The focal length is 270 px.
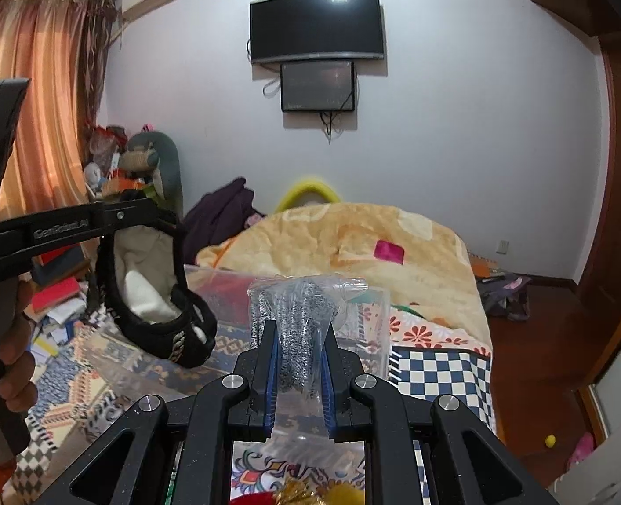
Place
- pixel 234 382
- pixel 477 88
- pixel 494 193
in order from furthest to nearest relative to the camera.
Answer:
pixel 494 193
pixel 477 88
pixel 234 382

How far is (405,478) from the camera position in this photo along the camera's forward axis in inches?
1.59

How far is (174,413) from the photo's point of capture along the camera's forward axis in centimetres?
6.0

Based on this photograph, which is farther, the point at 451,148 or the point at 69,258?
the point at 451,148

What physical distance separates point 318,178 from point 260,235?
0.816 metres

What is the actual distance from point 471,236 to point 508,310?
525 millimetres

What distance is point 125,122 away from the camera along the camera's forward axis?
153.6cm

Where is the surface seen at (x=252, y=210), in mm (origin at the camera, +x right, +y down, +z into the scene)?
(-219, -162, 1013)

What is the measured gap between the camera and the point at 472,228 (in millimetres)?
1461

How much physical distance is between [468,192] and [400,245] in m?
0.993

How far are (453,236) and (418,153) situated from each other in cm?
77.7

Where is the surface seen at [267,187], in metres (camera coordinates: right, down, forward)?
(-0.258, -0.398, 1.611)

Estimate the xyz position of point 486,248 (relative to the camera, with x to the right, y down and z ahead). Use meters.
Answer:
(1.138, -0.036, 1.491)

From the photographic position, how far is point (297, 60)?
1.195 m

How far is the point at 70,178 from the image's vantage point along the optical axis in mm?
1198

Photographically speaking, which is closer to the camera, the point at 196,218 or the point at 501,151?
the point at 196,218

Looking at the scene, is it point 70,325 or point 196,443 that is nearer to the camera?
point 196,443

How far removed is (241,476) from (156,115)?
2026 mm

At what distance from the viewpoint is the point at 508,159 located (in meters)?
1.225

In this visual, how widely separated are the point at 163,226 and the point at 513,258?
1.971 m

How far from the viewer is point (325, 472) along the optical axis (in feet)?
0.522

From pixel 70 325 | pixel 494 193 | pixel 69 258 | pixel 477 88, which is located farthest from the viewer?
pixel 494 193

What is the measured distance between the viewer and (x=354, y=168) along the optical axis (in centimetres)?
146.8
